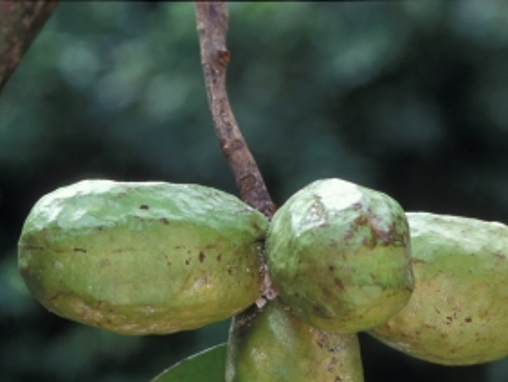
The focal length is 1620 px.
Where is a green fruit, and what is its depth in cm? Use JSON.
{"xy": [143, 254], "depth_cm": 34.8}
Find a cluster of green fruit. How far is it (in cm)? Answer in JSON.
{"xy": [285, 303], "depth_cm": 36.9}
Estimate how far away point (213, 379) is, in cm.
44.2
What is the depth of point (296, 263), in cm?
34.5
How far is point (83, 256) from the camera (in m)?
0.35
